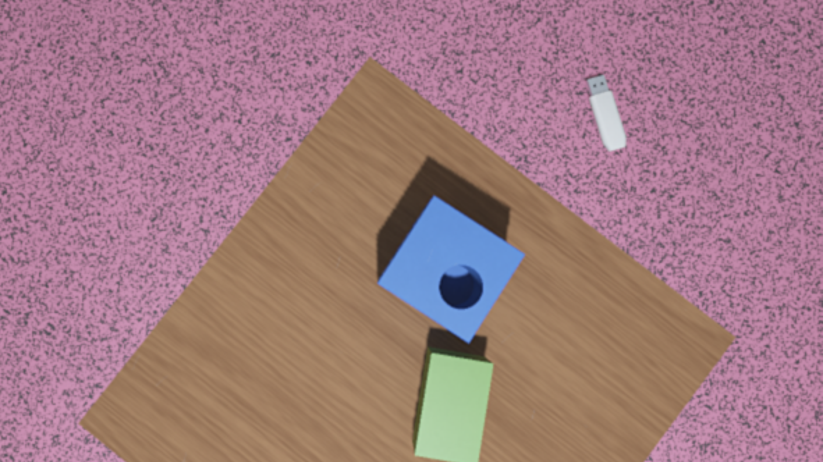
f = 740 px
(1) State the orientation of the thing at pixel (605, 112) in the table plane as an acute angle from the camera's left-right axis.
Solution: 74 deg
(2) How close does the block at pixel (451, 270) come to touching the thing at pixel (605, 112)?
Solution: 0.102 metres
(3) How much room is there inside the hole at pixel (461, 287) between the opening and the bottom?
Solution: 0.044 metres
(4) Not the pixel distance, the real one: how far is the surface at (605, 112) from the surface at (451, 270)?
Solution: 0.155 metres
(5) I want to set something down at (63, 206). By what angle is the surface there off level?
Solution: 0 deg
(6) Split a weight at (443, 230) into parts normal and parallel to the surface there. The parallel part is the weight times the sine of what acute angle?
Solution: 0 deg
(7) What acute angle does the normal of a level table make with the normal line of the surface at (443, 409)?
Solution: 0 deg
